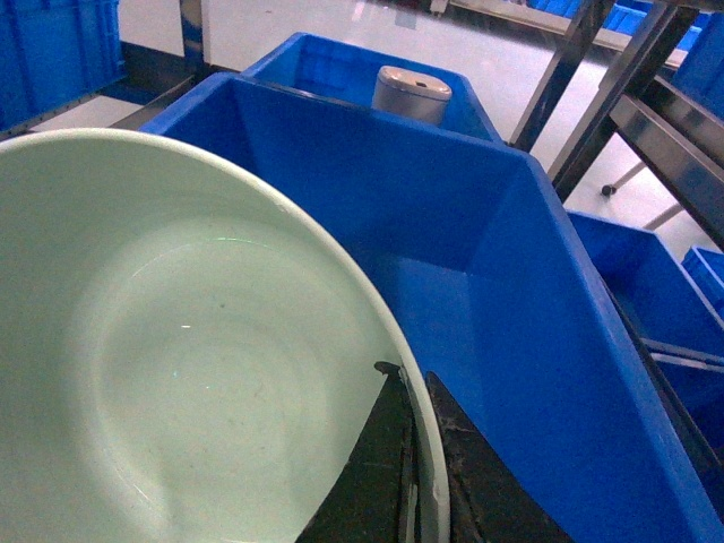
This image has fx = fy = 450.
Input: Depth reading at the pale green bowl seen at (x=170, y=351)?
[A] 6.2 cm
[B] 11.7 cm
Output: B
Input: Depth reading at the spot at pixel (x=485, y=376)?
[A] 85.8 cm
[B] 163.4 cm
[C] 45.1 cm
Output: C
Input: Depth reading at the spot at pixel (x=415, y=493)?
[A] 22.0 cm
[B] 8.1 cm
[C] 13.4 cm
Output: B
